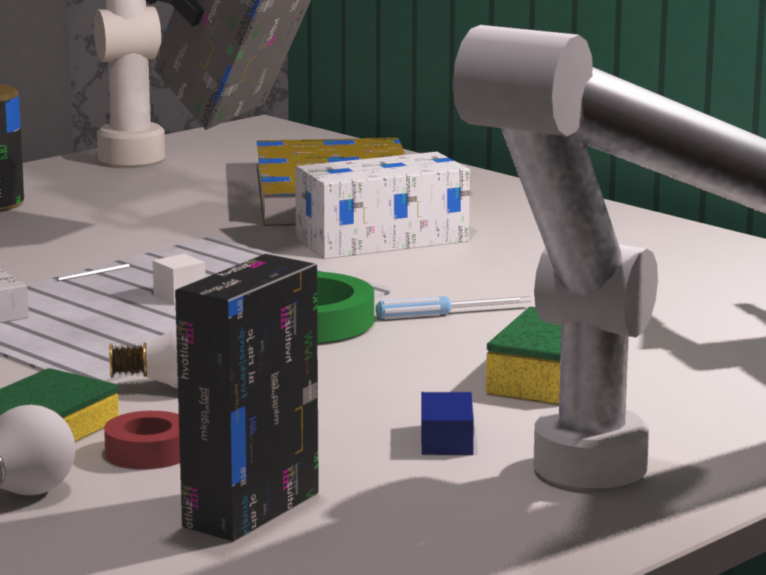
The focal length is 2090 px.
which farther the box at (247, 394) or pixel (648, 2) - pixel (648, 2)
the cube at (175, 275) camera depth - 167 cm
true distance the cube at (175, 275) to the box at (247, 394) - 45 cm
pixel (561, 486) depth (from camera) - 133 cm
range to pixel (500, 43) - 116 cm
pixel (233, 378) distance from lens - 122 cm
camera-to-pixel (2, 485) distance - 129 cm
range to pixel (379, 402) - 148 cm
